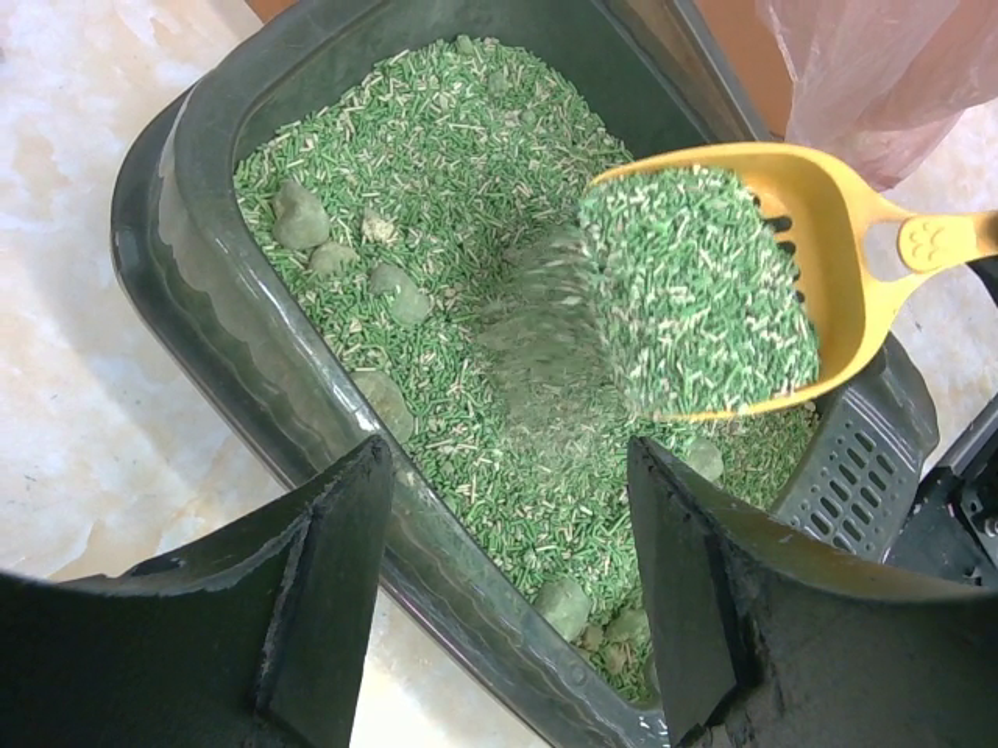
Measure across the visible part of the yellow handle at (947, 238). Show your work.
Actual span ~ 1.9 cm
Endpoints: (946, 216), (949, 267)
Span in the image = sqrt((949 - 946)**2 + (267 - 216)**2) = 51 px
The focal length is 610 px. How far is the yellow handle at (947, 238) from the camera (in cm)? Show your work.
Distance = focal length * actual span / span in the image = 610 * 1.9 / 51 = 22.7 cm
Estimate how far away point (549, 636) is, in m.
0.204
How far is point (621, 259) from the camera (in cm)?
22.8
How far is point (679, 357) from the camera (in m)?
0.227
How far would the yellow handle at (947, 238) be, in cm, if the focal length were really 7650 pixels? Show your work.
Distance = focal length * actual span / span in the image = 7650 * 1.9 / 51 = 285.0 cm
